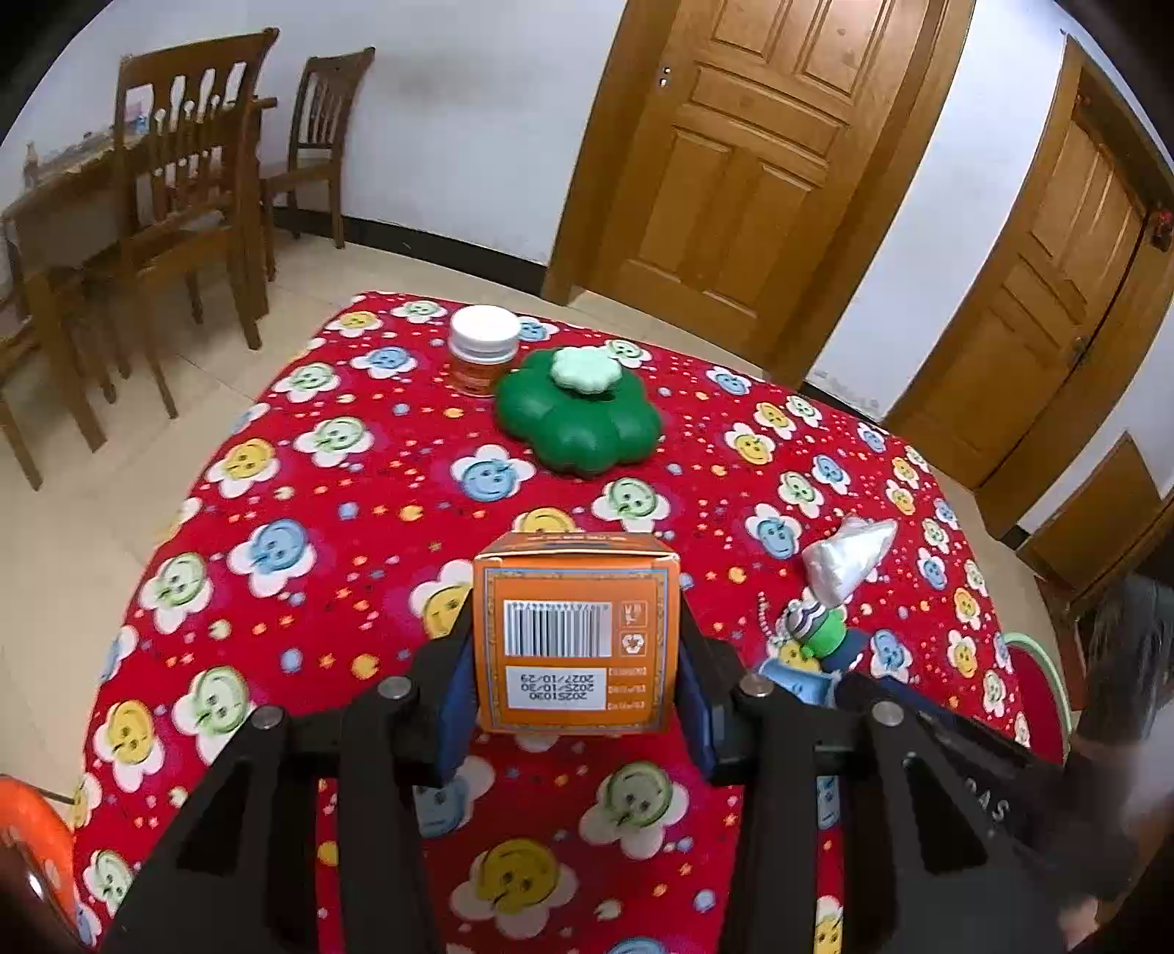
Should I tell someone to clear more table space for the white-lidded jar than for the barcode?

yes

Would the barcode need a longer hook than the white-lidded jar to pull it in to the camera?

no

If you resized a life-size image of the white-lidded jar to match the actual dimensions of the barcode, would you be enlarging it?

no

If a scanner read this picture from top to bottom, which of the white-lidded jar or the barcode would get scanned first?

the white-lidded jar

